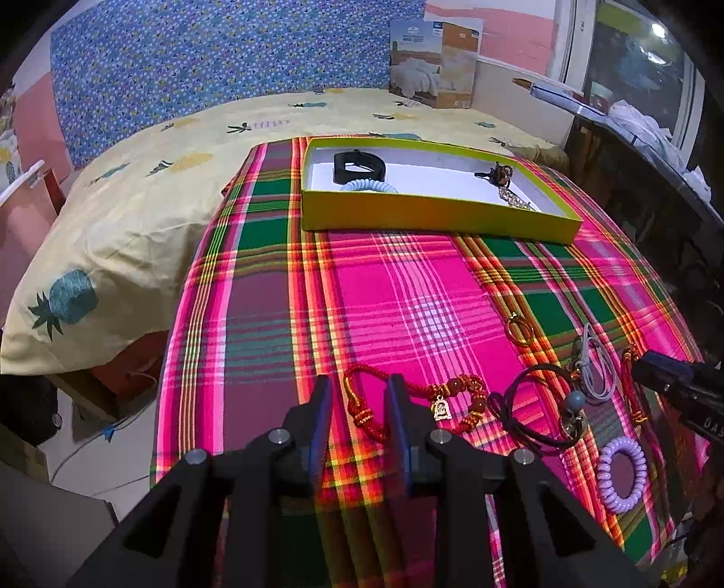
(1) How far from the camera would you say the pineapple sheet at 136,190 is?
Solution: Depth: 15.7 inches.
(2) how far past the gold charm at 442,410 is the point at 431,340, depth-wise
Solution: 1.0 inches, approximately.
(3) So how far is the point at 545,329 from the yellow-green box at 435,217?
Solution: Somewhere around 4.6 inches.
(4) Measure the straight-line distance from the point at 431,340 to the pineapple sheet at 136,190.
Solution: It's about 24.4 inches.
